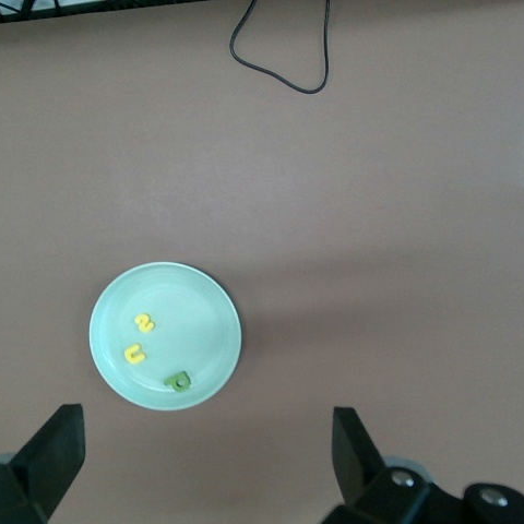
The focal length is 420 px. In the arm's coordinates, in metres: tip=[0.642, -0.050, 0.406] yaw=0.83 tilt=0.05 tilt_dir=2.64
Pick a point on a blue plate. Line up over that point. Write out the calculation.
Blue plate: pixel (164, 322)
Spot straight below the gripper: (233, 287)
Gap right in the image: about -0.094 m
Gap up in the image: about -0.047 m
Image right, in the arm's axes = (cos(yaw), sin(yaw)) = (cos(0.83), sin(0.83)) = (0.675, 0.738)
Image up, in the arm's axes = (-sin(yaw), cos(yaw)) = (-0.738, 0.675)
Move = gap right * image right + gap up * image up = -0.094 * (0.675, 0.738) + (-0.047) * (-0.738, 0.675) = (-0.029, -0.101) m
Goal = tip + move = (0.642, -0.050) + (-0.029, -0.101) = (0.613, -0.151) m
Distance to move = sqrt((-0.029)^2 + (-0.101)^2) = 0.105 m
Already lined up (within 0.02 m)? 0.105 >= 0.02, so no
